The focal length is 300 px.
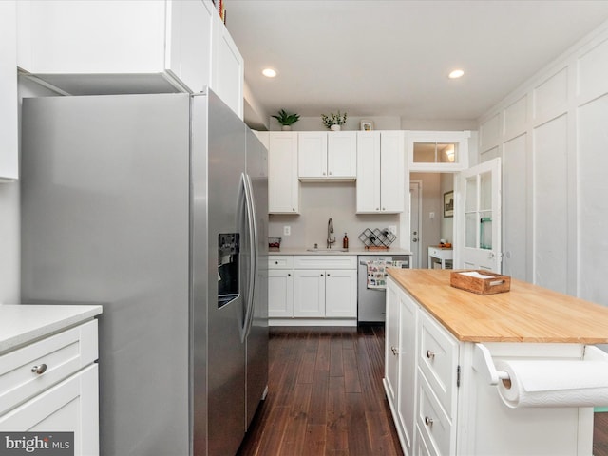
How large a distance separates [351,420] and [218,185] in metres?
1.62

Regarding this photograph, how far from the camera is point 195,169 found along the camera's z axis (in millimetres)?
1105

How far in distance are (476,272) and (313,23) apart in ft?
6.86

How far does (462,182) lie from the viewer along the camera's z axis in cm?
396

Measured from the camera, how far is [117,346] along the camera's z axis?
3.60 ft

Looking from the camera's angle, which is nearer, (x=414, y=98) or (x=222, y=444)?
(x=222, y=444)

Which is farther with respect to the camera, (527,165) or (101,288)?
(527,165)

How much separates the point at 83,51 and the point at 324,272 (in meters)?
2.84

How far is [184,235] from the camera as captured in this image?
1.09 meters

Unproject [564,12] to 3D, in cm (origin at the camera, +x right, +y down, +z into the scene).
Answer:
(189, -156, 215)

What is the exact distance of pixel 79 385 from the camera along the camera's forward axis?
98 cm

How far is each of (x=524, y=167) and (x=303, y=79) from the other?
2611 millimetres

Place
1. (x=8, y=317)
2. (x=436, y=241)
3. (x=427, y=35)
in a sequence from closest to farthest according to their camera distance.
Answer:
1. (x=8, y=317)
2. (x=427, y=35)
3. (x=436, y=241)

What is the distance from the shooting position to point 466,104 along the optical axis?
3.73 meters

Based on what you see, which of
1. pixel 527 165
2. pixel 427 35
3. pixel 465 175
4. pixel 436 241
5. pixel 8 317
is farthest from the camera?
pixel 436 241

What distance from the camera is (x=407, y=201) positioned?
3996 mm

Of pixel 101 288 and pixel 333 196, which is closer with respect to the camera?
pixel 101 288

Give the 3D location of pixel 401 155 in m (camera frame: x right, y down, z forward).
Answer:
(1.20, -0.90, 3.67)

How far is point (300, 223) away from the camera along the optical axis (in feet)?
13.5

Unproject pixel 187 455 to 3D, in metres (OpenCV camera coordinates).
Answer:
(-0.43, 0.83, 1.08)

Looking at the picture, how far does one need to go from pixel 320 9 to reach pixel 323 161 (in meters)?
1.77

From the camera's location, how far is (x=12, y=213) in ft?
3.67

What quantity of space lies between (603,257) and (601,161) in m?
0.75
